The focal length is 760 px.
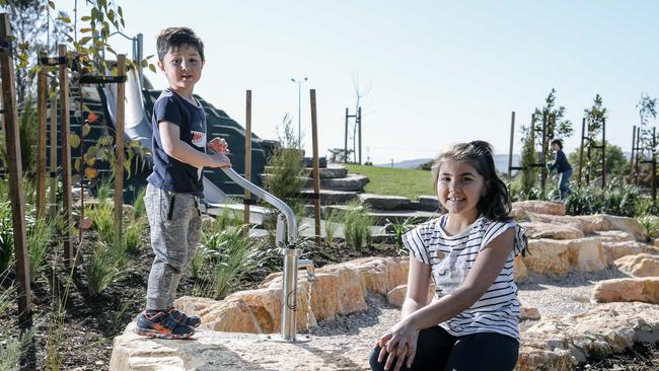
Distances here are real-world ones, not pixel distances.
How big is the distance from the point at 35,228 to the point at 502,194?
3.72 meters

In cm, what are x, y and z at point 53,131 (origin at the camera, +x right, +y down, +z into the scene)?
(-221, -43, 609)

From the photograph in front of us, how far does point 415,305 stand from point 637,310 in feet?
7.90

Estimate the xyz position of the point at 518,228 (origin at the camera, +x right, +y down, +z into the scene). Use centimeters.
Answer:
(58, 13, 233)

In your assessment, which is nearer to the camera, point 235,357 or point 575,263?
point 235,357

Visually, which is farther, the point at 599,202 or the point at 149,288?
the point at 599,202

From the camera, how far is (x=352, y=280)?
541 centimetres

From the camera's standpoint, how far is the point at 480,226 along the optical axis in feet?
7.64

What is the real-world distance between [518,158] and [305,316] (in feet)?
35.9

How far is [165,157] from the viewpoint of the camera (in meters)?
3.14

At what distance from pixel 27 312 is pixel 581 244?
6.04 m

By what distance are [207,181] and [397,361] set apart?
31.3 feet

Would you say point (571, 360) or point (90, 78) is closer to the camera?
point (571, 360)

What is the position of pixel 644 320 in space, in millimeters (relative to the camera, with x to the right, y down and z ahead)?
(1570, 675, 3793)

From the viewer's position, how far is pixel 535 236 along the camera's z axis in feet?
27.7

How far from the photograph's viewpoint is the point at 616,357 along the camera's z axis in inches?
135

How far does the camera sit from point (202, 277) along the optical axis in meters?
5.44

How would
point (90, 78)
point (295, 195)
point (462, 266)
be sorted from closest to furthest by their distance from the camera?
1. point (462, 266)
2. point (90, 78)
3. point (295, 195)

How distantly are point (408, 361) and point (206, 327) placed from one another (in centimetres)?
180

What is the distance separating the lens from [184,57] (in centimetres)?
308

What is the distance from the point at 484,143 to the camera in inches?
94.0

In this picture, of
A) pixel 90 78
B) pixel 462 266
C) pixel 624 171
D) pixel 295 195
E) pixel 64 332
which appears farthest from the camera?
pixel 624 171

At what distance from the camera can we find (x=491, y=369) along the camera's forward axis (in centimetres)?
215
